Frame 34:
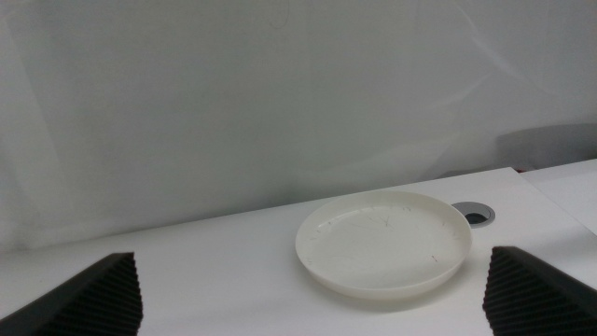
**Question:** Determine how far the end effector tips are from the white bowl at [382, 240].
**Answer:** 35.6 cm.

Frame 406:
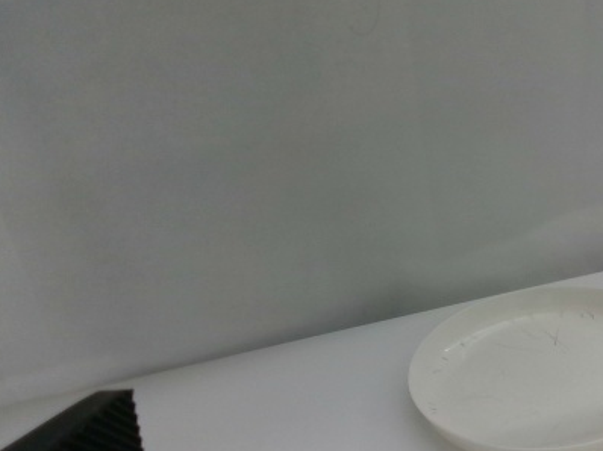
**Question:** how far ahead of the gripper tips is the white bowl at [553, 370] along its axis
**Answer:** 30.4 cm.

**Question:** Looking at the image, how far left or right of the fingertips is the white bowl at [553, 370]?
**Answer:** Right: 9.6 cm.

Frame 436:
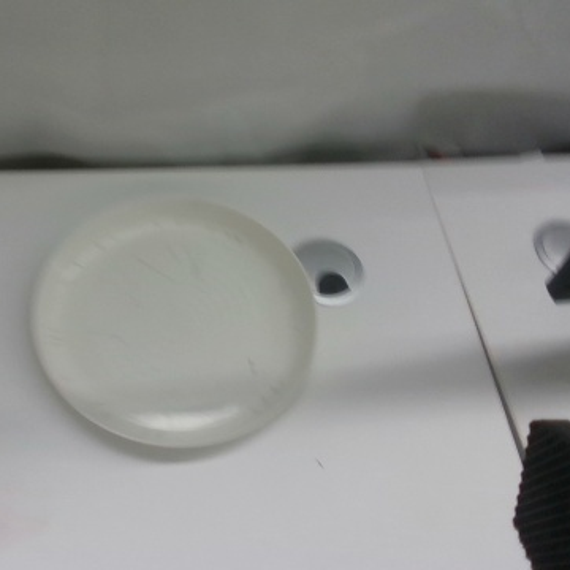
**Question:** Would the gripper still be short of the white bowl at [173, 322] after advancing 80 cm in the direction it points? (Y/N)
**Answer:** N.

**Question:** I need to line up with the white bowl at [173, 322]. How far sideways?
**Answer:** Left: 2.4 cm.

